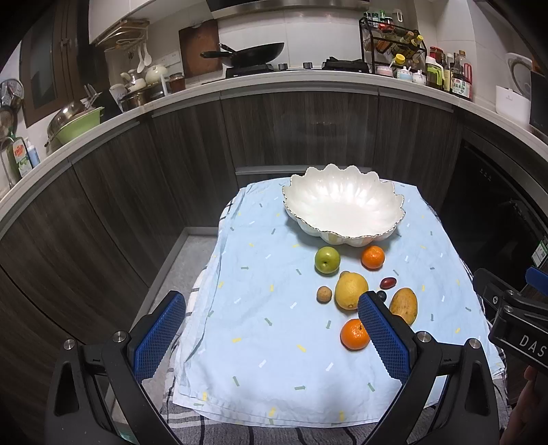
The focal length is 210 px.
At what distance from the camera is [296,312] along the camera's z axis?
0.320 metres

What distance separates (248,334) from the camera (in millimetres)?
297

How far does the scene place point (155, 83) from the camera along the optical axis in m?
0.892

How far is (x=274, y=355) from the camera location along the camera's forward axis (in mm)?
269

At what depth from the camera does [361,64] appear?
630 millimetres

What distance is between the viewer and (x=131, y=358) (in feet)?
0.181

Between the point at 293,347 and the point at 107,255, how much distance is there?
714 mm

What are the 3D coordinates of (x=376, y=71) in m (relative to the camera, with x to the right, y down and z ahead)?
(0.516, -0.794, 0.704)

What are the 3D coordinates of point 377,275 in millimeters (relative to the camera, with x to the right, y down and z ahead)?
(198, 79, 353)

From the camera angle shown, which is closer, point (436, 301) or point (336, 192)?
point (436, 301)

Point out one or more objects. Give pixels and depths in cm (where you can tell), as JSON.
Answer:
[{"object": "wok", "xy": [253, 55], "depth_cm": 67.7}, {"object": "spice rack", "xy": [390, 48]}, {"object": "small brown fruit", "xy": [323, 294], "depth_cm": 31.9}, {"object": "light blue cloth", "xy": [274, 308], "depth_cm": 32.8}, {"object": "empty white scalloped bowl", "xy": [343, 205], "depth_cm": 51.0}, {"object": "checked cloth", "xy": [240, 435]}]

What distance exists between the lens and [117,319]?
611mm

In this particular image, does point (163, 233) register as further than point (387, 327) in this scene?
Yes

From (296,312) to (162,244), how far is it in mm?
863

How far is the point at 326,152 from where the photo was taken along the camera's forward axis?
762 millimetres

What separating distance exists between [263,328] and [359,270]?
0.205m

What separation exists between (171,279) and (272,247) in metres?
0.792

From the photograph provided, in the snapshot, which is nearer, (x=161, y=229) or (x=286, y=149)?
(x=286, y=149)
